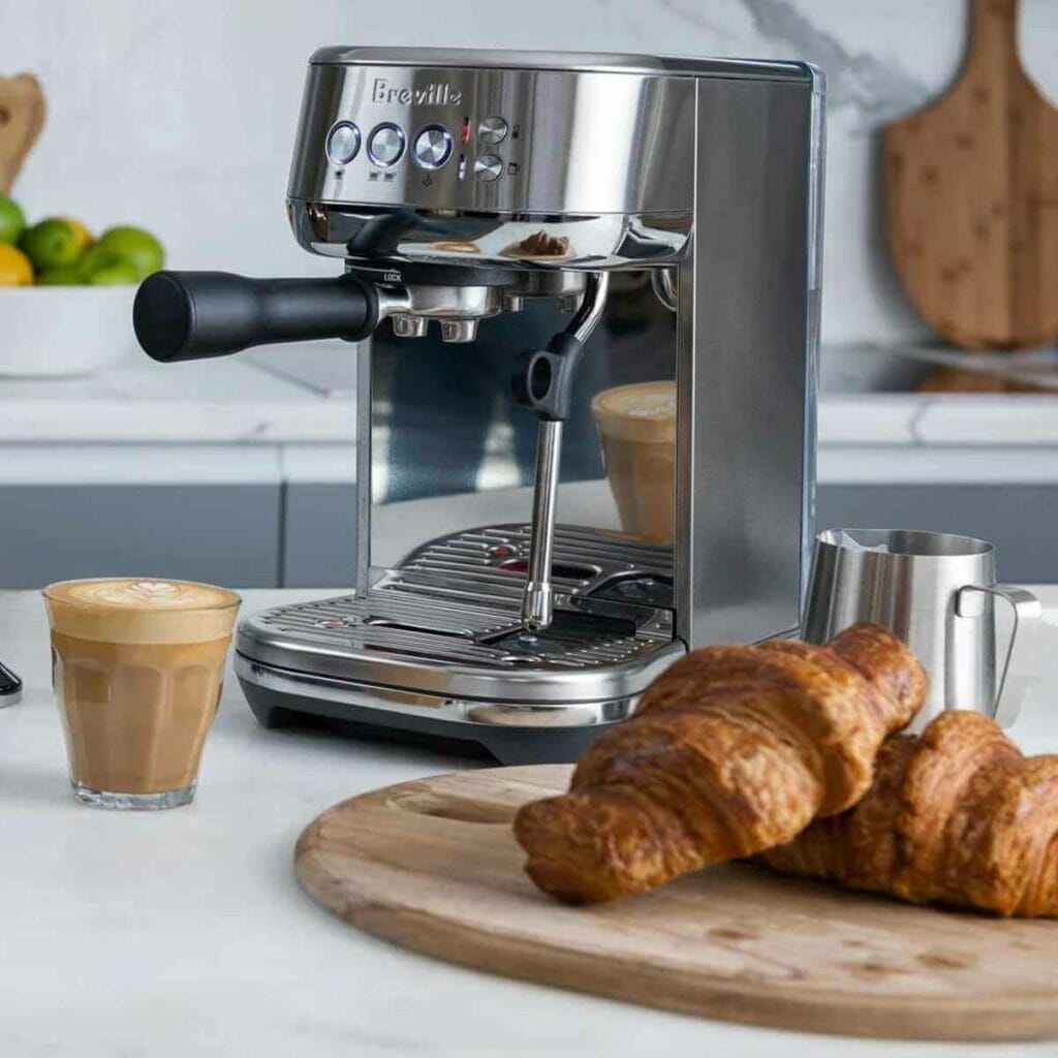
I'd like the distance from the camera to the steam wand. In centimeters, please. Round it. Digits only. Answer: 132
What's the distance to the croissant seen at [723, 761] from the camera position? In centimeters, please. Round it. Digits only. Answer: 106
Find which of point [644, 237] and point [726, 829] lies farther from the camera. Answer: point [644, 237]
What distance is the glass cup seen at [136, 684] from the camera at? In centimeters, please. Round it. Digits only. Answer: 119
